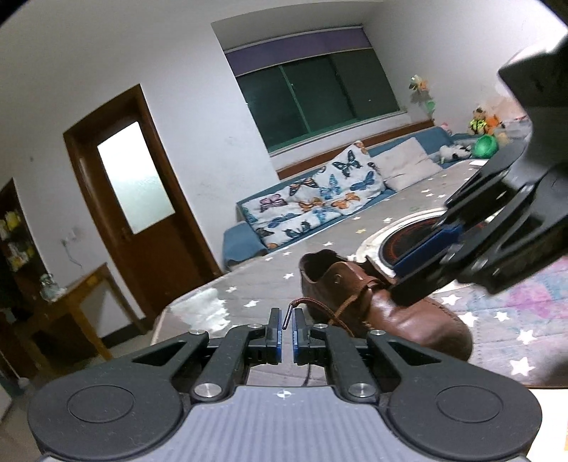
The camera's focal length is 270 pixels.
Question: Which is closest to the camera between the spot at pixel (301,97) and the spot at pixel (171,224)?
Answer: The closer one is the spot at pixel (171,224).

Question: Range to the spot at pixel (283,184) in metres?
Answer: 2.05 metres or so.

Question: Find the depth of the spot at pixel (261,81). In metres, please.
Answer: Depth: 2.52 metres.

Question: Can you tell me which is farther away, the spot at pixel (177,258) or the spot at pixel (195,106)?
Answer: The more distant is the spot at pixel (177,258).

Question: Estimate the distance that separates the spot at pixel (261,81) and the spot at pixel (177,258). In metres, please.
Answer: About 2.11 metres, straight-line.

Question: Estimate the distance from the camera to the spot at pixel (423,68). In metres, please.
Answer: It's roughly 2.11 metres from the lens.

